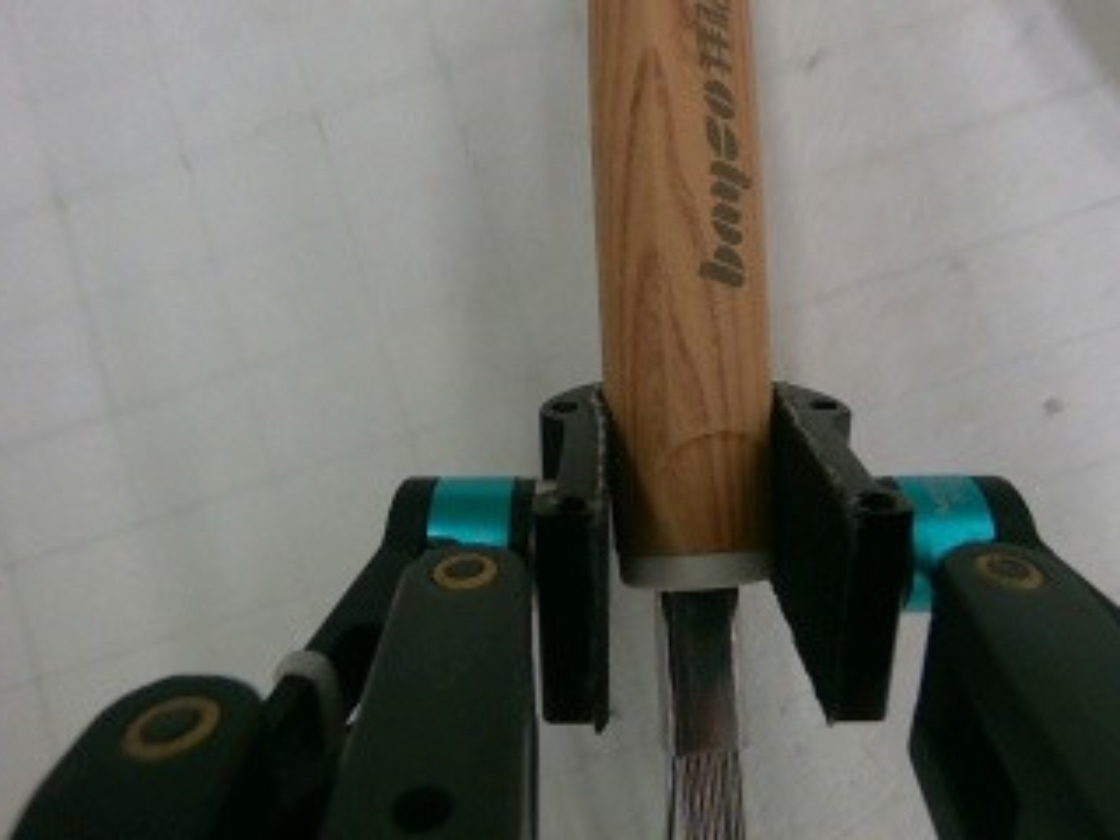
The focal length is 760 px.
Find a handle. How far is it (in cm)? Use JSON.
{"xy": [684, 288], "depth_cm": 8.2}
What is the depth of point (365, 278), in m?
0.128
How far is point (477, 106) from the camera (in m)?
0.129
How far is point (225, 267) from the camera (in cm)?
12.9
